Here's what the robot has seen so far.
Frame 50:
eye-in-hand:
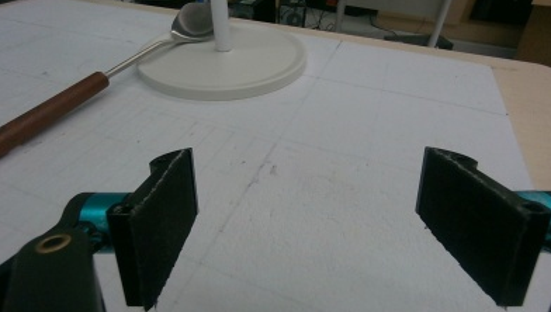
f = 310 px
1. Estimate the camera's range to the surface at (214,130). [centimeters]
27.2 centimetres, roughly.
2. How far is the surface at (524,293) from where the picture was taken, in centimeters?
The depth is 6.9 centimetres.
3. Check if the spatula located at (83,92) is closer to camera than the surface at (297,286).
nope
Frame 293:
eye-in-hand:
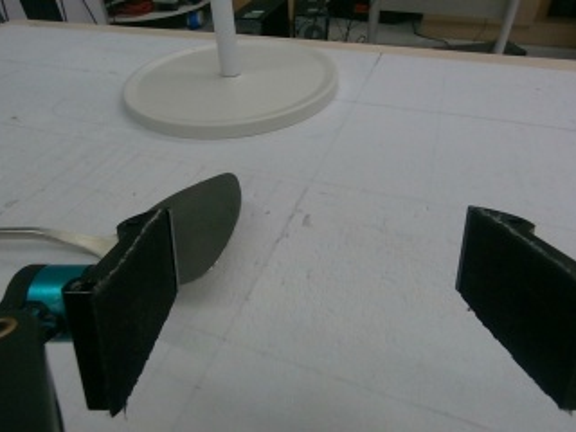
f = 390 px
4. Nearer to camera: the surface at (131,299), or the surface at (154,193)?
That's the surface at (131,299).
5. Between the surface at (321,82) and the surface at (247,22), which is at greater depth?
The more distant is the surface at (247,22).
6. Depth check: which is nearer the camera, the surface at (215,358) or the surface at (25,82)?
Looks like the surface at (215,358).
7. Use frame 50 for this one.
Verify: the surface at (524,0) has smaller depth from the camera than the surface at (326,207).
nope
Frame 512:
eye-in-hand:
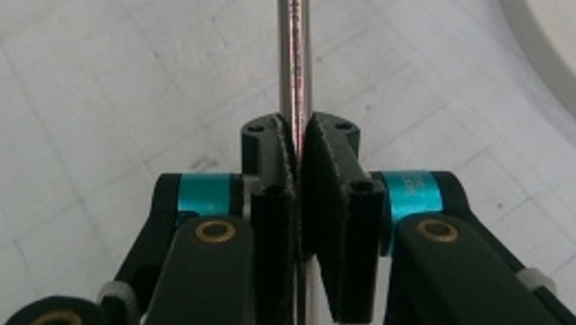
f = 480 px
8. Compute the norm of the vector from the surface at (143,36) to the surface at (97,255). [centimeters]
My estimate is 8.2 centimetres.
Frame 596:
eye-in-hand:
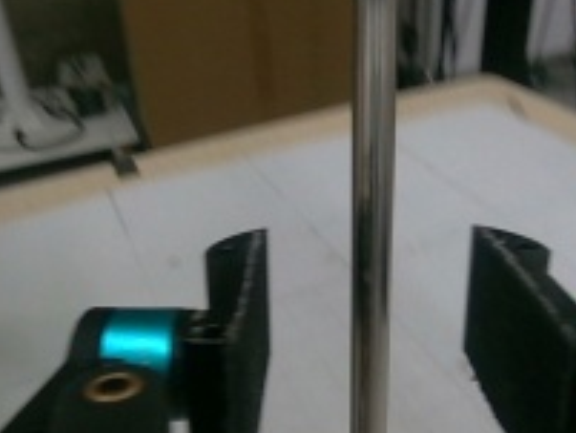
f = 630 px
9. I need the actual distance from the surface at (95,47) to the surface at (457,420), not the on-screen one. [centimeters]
Roughly 244.3 centimetres.
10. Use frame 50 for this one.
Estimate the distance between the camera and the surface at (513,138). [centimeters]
Roughly 27.2 centimetres from the viewpoint.
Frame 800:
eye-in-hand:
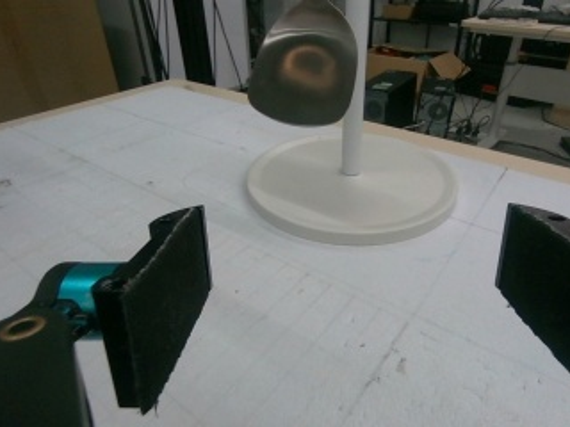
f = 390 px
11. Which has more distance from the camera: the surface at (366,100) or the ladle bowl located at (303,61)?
The surface at (366,100) lies farther out.
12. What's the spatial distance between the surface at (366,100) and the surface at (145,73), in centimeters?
They're about 126.9 centimetres apart.
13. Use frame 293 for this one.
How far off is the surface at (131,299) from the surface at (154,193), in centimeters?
Somewhere around 19.5 centimetres.
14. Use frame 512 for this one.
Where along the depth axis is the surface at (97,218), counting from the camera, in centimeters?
Somewhere near 15.0 centimetres.
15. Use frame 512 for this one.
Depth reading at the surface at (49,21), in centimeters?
17.7 centimetres.
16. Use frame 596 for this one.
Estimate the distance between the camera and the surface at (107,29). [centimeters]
246.2 centimetres.
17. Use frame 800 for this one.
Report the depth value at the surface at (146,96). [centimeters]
That's 67.3 centimetres.
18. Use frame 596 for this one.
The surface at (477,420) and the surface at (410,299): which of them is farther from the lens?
Farther: the surface at (410,299)
